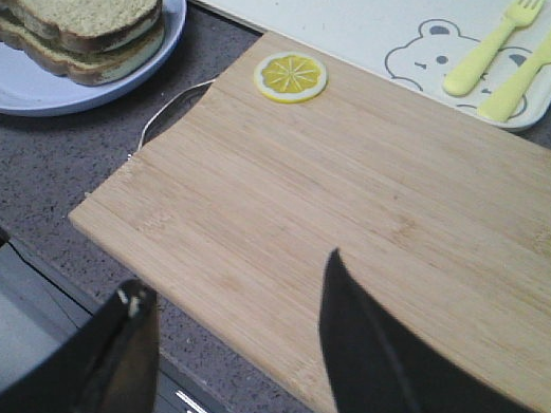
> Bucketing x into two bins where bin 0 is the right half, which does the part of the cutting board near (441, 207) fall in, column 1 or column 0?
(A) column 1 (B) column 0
(B) column 0
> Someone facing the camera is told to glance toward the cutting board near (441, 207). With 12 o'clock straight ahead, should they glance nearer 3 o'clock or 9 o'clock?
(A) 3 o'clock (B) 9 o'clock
(B) 9 o'clock
